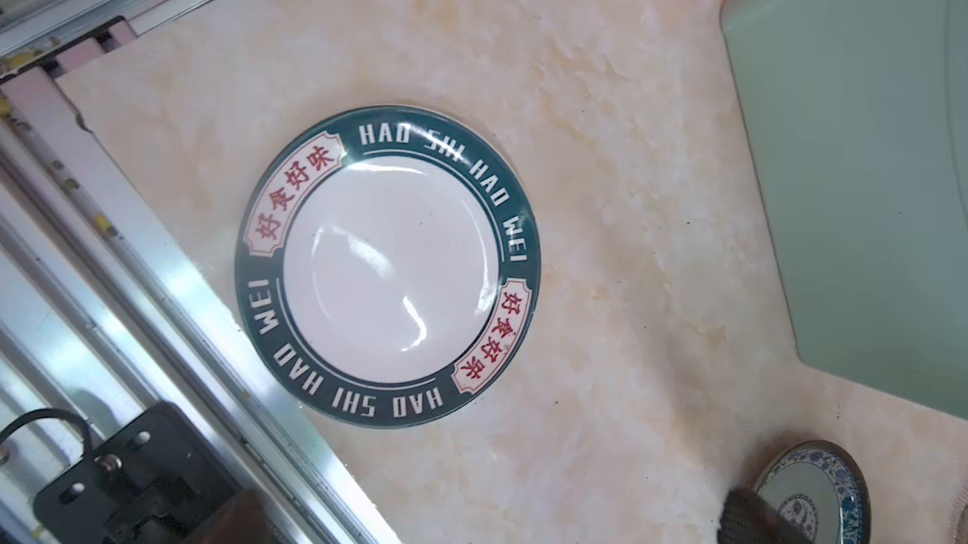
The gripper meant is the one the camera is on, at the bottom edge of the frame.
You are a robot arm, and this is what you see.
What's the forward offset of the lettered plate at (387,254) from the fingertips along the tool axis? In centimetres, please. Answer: 20.0 centimeters.
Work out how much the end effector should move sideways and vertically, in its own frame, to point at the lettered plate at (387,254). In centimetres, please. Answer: 6.5 centimeters to the left; 5.2 centimeters down.
